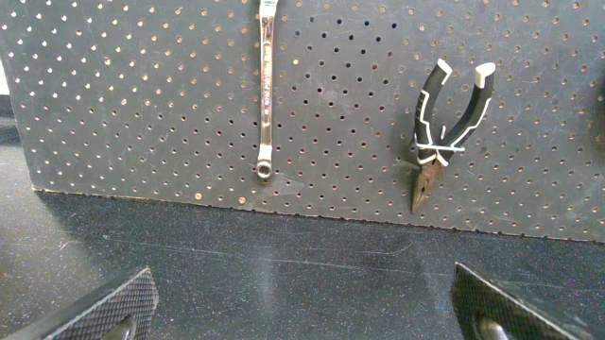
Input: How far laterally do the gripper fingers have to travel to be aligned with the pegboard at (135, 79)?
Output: Best guess: 18.5 centimetres left.
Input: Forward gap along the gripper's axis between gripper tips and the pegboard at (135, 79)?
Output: Something like 24.7 centimetres.
